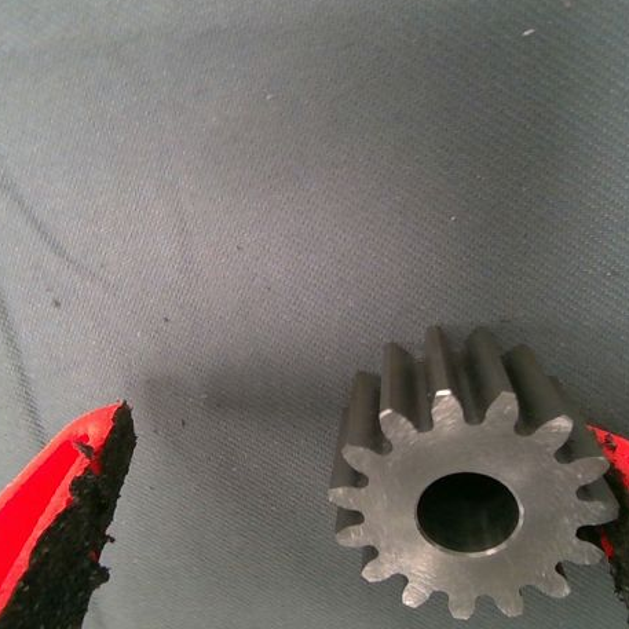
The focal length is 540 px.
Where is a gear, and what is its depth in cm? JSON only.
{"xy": [465, 485], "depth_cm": 9.5}
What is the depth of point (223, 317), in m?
0.104
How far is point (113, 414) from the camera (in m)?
0.085
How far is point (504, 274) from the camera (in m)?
0.093
